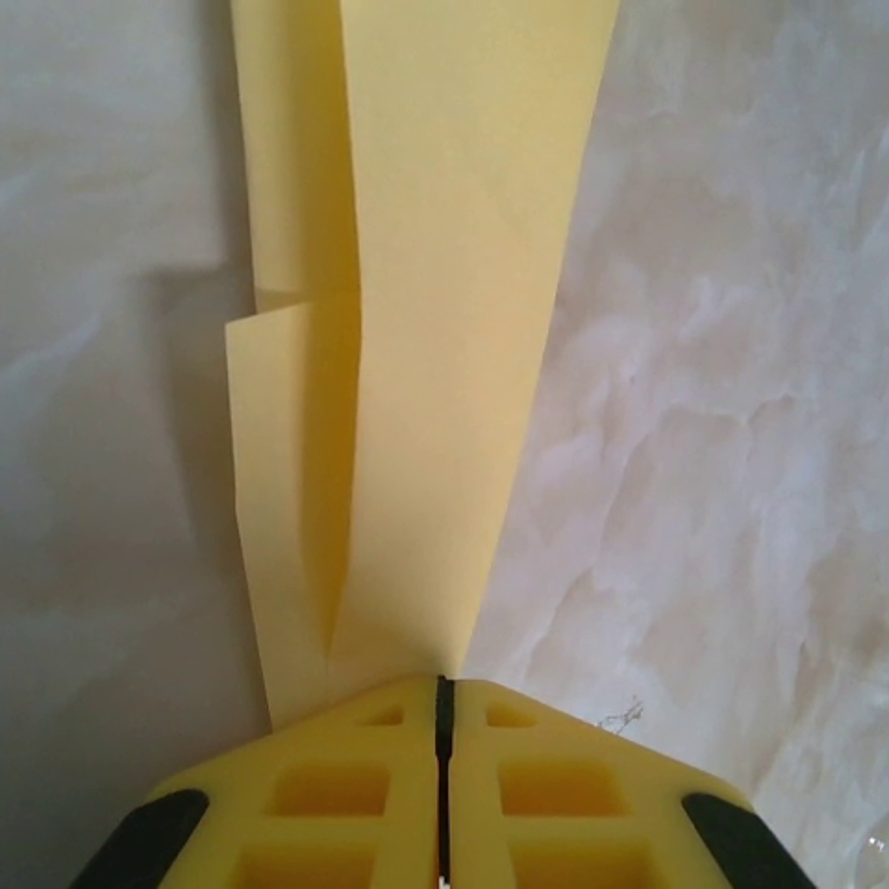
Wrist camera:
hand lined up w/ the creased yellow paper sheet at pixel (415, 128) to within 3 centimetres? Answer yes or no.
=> no
